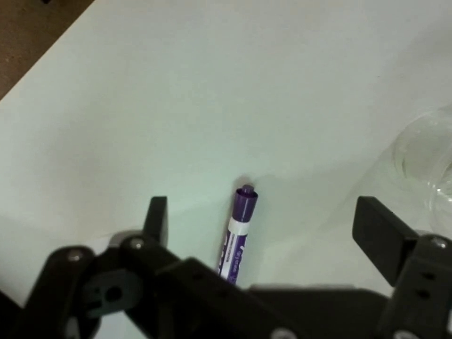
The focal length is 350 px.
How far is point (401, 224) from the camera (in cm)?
12.9
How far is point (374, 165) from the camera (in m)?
0.287
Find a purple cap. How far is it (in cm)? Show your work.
Pixel: (245, 197)
Endpoints: (238, 220), (249, 185)
Span in the image = √((249 − 238)² + (220 − 185)²) = 37 px
Real span ≈ 3.0 cm
Depth = focal length × real span / span in the image = 350 × 3.0 / 37 = 28.4 cm
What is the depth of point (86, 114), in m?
0.260
